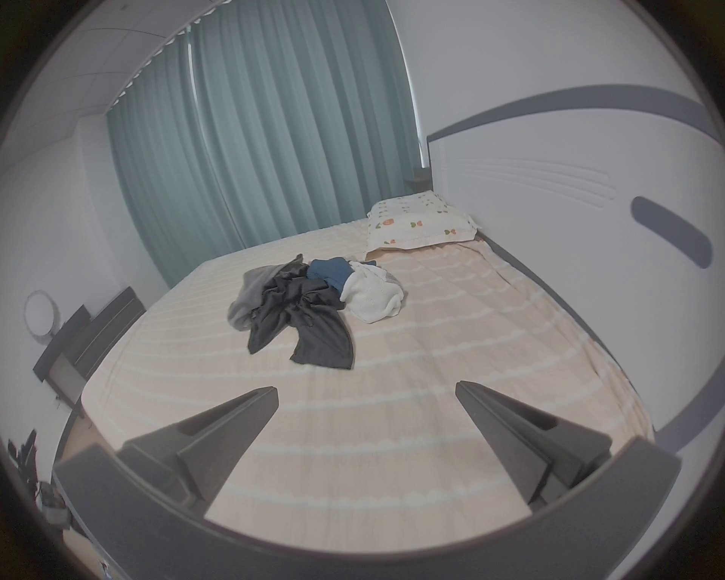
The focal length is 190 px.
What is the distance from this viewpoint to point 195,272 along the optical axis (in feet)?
4.184

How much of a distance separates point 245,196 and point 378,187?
45.17 inches

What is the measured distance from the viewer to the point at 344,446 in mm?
241

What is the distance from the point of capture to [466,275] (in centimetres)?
51.5

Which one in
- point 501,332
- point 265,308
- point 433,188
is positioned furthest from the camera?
point 433,188

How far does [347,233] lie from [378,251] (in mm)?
409

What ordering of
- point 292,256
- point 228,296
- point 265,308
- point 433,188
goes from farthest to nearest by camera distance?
point 433,188 → point 292,256 → point 228,296 → point 265,308

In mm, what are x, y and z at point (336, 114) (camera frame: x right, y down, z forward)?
(-183, -1280, 1115)

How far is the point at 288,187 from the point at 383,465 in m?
1.729

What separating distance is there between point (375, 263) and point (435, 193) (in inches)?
30.60

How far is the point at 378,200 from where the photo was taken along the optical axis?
1.530 metres

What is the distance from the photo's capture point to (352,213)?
1.560 meters

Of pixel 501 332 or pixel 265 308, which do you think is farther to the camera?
pixel 265 308

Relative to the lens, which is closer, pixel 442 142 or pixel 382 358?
pixel 382 358

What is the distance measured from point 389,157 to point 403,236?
3.506ft

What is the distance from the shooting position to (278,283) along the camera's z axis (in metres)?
0.560

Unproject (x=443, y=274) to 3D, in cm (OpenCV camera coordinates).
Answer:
(23.7, -4.6, 54.3)

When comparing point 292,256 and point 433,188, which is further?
point 433,188

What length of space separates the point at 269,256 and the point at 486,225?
1.079 m

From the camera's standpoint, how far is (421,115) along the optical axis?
0.996 metres

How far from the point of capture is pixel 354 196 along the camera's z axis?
1481 millimetres

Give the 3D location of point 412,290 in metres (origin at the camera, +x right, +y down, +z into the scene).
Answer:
(0.136, 0.001, 0.514)

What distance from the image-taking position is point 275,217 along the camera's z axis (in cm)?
155.3
